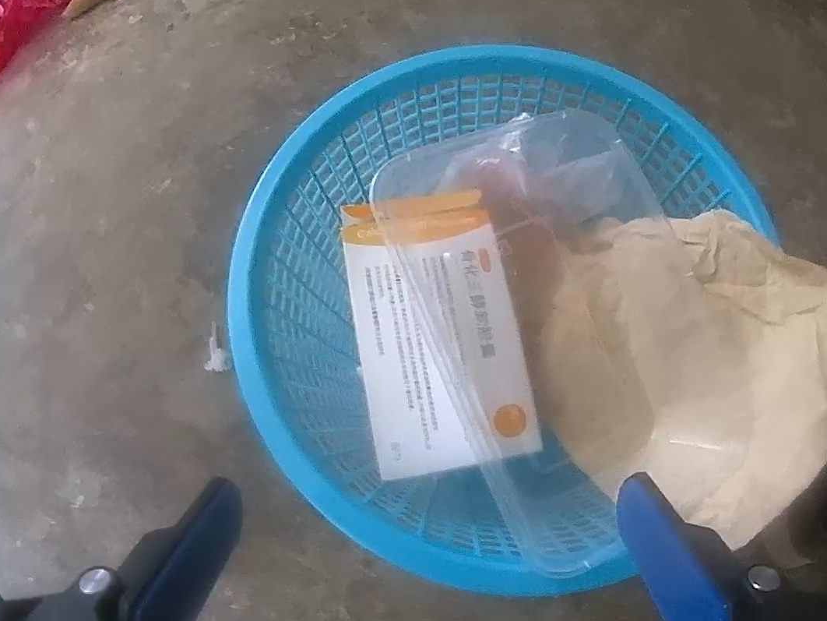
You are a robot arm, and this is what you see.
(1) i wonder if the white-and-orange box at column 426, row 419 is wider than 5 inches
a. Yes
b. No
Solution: b
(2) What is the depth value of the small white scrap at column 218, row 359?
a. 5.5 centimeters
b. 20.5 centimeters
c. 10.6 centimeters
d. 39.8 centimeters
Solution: d
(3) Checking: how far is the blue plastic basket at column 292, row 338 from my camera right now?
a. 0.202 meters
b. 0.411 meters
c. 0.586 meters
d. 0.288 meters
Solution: a
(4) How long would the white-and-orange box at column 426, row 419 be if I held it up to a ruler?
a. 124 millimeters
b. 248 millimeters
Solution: a
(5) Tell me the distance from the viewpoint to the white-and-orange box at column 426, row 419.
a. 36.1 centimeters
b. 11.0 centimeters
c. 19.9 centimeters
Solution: c
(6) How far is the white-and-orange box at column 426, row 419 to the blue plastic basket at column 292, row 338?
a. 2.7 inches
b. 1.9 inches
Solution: a
